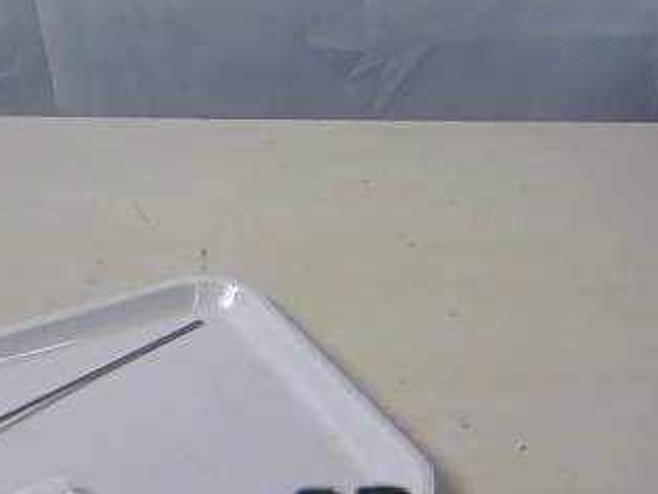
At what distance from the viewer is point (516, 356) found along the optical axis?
464 millimetres

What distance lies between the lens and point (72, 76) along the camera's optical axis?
2.747 feet

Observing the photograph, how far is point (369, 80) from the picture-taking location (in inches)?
32.10

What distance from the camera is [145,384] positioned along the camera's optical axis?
443mm

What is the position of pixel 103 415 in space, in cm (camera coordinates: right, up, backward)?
(-9.2, -6.9, -42.5)

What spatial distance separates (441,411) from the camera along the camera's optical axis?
43.1 centimetres

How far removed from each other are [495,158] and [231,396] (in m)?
0.286

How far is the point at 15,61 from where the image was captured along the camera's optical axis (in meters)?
0.836

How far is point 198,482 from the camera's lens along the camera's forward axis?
1.280 feet

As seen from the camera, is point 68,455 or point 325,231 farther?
point 325,231

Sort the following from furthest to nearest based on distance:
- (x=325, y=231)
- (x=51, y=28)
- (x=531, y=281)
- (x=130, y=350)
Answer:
1. (x=51, y=28)
2. (x=325, y=231)
3. (x=531, y=281)
4. (x=130, y=350)

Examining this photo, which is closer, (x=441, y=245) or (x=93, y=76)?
(x=441, y=245)

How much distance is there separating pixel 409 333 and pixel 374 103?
1.239 ft

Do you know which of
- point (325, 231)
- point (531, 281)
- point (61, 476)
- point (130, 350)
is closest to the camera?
point (61, 476)

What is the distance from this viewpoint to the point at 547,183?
2.027 feet

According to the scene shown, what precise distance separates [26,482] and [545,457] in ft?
0.658

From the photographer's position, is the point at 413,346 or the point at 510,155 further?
the point at 510,155

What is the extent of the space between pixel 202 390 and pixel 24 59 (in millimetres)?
483

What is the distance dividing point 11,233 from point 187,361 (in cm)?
16.5

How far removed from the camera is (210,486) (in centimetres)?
38.8

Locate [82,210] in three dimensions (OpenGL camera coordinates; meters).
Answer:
(-0.139, 0.021, -0.592)

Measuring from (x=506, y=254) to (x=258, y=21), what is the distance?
1.124 feet

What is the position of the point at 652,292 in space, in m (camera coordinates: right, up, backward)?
(0.161, -0.022, -0.511)
